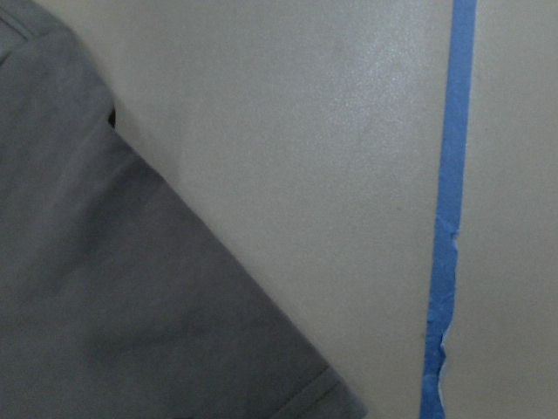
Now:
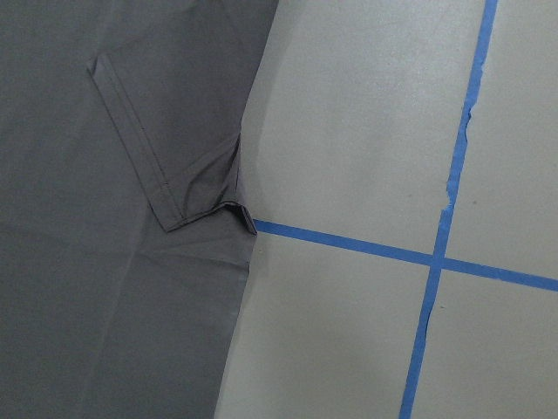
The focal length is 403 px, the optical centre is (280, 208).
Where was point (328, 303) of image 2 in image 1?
out of view
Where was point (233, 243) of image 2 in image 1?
out of view
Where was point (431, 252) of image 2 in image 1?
out of view
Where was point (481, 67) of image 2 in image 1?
[454, 242]
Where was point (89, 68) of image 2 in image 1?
out of view
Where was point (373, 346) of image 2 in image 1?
out of view
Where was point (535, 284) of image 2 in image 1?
out of view
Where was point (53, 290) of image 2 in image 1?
out of view
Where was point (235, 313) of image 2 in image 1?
out of view
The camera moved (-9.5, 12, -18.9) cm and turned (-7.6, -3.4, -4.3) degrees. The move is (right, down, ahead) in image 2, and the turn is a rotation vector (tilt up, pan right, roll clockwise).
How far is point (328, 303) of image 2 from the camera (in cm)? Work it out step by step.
In image 1: out of view, so can't triangulate
Depth ≈ 35.9 cm
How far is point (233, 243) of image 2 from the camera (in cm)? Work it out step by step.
In image 1: out of view, so can't triangulate
Depth ≈ 36.4 cm
